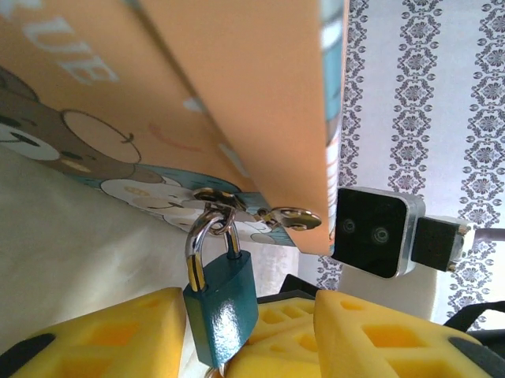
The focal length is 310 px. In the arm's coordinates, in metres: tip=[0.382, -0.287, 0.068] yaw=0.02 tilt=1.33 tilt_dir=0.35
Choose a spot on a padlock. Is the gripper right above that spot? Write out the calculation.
Padlock: at (224, 311)
Spot straight below the gripper: (111, 285)
Error right in the picture ~ -0.003 m
Error up in the picture ~ -0.002 m
Picture right, in the arm's axes = (cos(yaw), sin(yaw)) = (cos(0.02), sin(0.02)) = (1.000, 0.020)
Picture up, in the arm's axes = (-sin(yaw), cos(yaw)) = (-0.020, 1.000)
Move = error right * picture right + error up * picture up = -0.003 * (1.000, 0.020) + (-0.002) * (-0.020, 1.000) = (-0.003, -0.002) m
Goal = tip + move = (0.382, -0.287) + (-0.003, -0.002) = (0.379, -0.289) m
Length of the move = sqrt((-0.003)**2 + (-0.002)**2) = 0.004 m
Lined up (within 0.02 m)? 0.004 < 0.02, so yes
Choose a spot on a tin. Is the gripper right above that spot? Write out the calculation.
Tin: at (237, 94)
Spot straight below the gripper: (111, 285)
Error right in the picture ~ -0.044 m (measured in the arm's xy plane; from this camera angle, the point appears right of the landing spot)
Error up in the picture ~ 0.054 m
Picture right, in the arm's axes = (cos(yaw), sin(yaw)) = (cos(0.02), sin(0.02)) = (1.000, 0.020)
Picture up, in the arm's axes = (-sin(yaw), cos(yaw)) = (-0.020, 1.000)
Move = error right * picture right + error up * picture up = -0.044 * (1.000, 0.020) + 0.054 * (-0.020, 1.000) = (-0.045, 0.053) m
Goal = tip + move = (0.382, -0.287) + (-0.045, 0.053) = (0.337, -0.234) m
Length of the move = sqrt((-0.045)**2 + 0.053**2) = 0.070 m
Lined up (within 0.02 m)? 0.070 >= 0.02, so no
